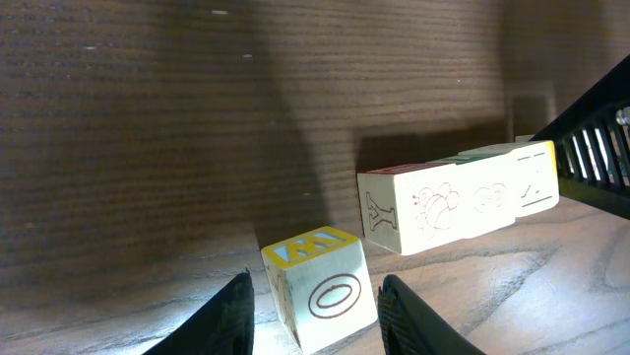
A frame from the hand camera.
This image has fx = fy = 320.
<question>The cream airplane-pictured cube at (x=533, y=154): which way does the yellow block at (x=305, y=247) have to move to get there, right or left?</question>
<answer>right</answer>
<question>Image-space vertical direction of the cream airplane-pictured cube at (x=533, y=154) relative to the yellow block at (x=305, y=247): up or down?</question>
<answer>up</answer>
